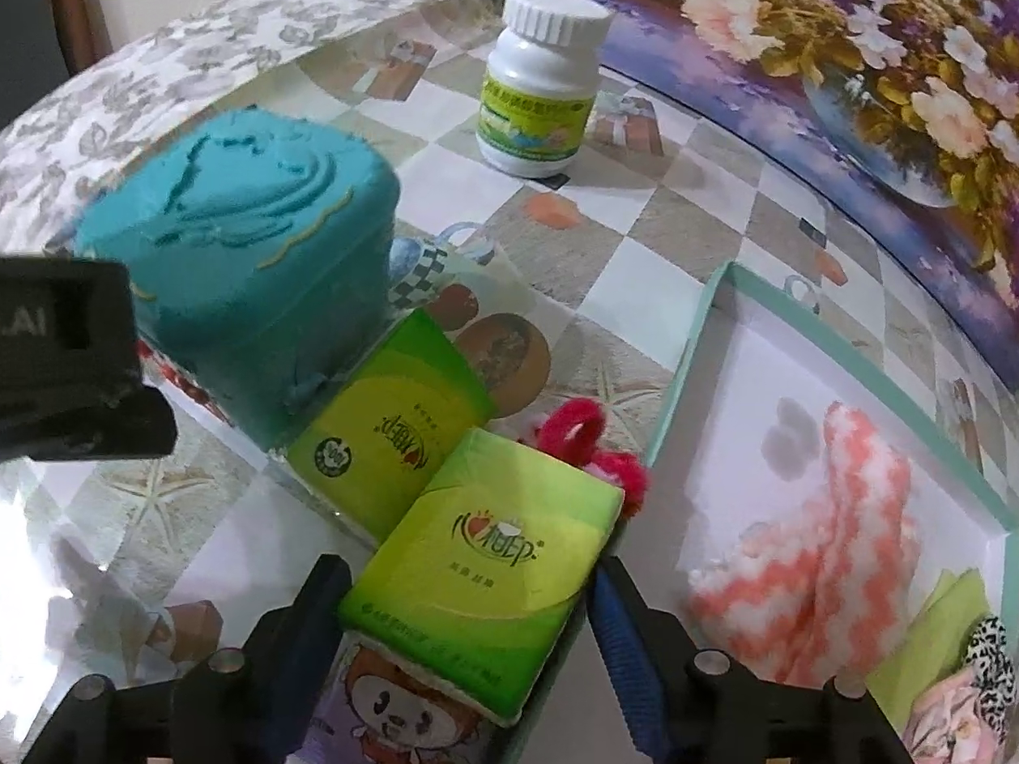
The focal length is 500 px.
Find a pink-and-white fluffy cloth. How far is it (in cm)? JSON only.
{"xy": [807, 602], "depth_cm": 12.5}
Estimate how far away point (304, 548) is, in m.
0.158
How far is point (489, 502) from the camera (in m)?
0.115
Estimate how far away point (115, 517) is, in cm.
15.2
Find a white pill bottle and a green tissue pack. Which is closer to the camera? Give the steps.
White pill bottle: pixel (542, 68), depth ≈ 18.3 cm
Green tissue pack: pixel (470, 591), depth ≈ 10.1 cm
Compare the depths: 10.1 < 18.3
Closer: green tissue pack
